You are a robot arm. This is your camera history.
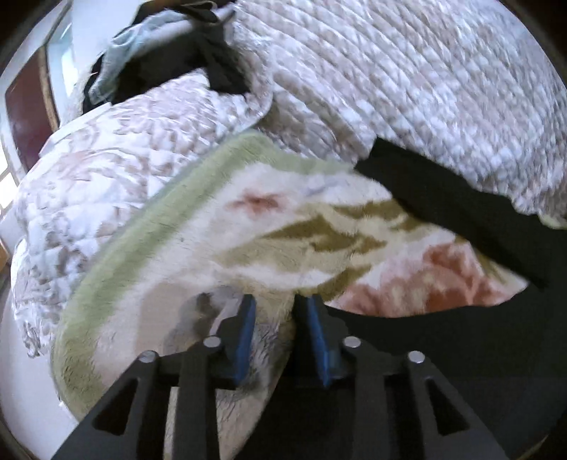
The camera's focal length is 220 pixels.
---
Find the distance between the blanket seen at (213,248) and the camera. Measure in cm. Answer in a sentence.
It's 20.4 cm away.
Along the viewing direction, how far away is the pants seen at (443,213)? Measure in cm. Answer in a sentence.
The pants seen at (443,213) sit about 22.9 cm away.
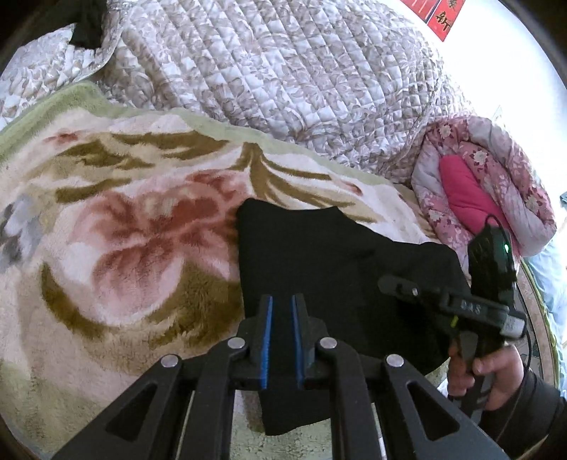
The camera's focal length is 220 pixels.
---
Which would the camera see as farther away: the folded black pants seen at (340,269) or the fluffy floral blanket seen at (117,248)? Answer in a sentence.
That would be the folded black pants.
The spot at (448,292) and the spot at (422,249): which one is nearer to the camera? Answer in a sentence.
The spot at (448,292) is nearer the lens.
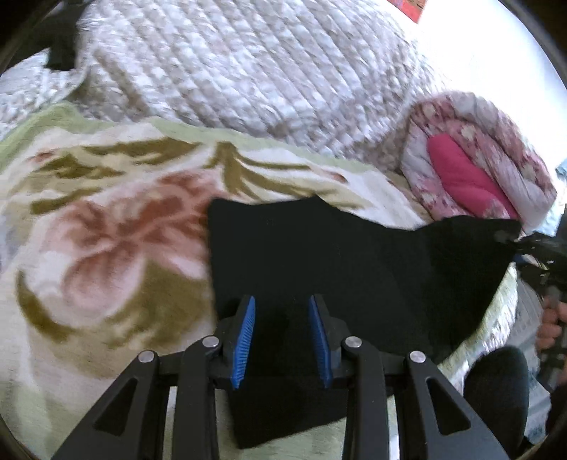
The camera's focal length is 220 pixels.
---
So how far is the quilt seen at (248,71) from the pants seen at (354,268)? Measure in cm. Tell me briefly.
42.1 cm or so.
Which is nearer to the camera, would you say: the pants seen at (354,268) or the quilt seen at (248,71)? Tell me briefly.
Going with the pants.
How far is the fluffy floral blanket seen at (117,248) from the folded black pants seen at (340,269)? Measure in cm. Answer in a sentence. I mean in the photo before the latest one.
They're about 21.6 cm apart.
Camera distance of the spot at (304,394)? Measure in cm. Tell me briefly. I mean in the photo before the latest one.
Approximately 12.3 cm.
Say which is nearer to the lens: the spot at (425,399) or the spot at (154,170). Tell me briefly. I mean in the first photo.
Looks like the spot at (425,399).
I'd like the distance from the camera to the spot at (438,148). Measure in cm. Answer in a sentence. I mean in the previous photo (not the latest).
That's 46.5 cm.
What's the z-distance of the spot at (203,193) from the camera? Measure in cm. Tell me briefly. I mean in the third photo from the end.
Around 23.6 cm.
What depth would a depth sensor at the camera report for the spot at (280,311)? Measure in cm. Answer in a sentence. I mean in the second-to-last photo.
I'd say 16.0 cm.
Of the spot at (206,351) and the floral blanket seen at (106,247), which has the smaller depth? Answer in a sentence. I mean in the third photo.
I'd say the spot at (206,351).
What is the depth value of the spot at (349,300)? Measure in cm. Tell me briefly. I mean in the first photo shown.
Depth: 17.0 cm.
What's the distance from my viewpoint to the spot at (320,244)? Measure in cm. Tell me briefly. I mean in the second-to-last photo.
Estimated at 22.8 cm.
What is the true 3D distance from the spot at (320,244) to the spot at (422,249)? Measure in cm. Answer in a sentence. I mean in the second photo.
It's about 22.5 cm.
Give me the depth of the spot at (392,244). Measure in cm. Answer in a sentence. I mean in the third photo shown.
The spot at (392,244) sits about 25.2 cm away.
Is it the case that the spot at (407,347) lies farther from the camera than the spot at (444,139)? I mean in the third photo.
No.
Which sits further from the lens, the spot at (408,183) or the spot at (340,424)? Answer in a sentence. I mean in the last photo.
The spot at (408,183) sits farther back.
